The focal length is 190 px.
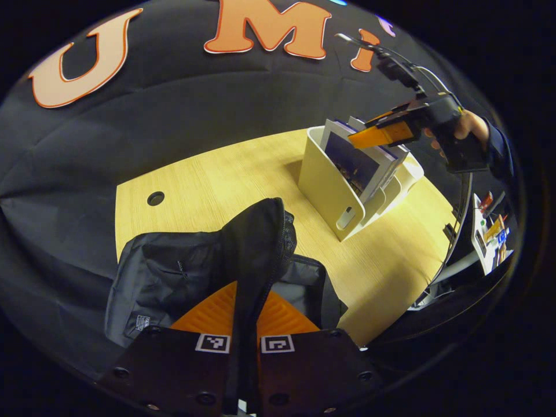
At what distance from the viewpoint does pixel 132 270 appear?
244 mm

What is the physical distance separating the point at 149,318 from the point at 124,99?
550mm

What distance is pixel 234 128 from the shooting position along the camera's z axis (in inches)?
22.11

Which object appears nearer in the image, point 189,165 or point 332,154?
point 332,154

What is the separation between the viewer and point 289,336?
0.068 metres

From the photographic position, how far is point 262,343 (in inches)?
2.47

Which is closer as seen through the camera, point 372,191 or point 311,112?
point 372,191

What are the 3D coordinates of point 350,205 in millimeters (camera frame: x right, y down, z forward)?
(162, -7, 390)

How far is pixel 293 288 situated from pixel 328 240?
20.1cm

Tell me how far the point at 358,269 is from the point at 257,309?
416 millimetres

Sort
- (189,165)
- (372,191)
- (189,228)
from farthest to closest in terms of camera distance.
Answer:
1. (189,165)
2. (189,228)
3. (372,191)

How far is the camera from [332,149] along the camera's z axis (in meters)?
0.392

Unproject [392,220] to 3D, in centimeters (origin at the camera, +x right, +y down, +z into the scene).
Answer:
(39.2, 4.1, 54.3)

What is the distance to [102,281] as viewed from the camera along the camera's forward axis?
39.0 centimetres

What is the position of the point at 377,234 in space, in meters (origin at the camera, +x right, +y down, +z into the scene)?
(0.305, 0.086, 0.500)

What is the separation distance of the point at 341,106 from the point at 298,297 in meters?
0.855

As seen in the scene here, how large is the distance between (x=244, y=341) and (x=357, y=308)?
1.378 ft

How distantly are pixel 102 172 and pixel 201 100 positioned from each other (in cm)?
40.5

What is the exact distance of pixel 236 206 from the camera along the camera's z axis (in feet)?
1.594

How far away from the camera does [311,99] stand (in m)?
0.590

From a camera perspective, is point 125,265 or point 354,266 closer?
point 125,265

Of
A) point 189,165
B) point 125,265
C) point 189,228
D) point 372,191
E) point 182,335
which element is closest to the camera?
point 182,335

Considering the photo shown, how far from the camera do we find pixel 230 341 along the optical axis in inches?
2.50
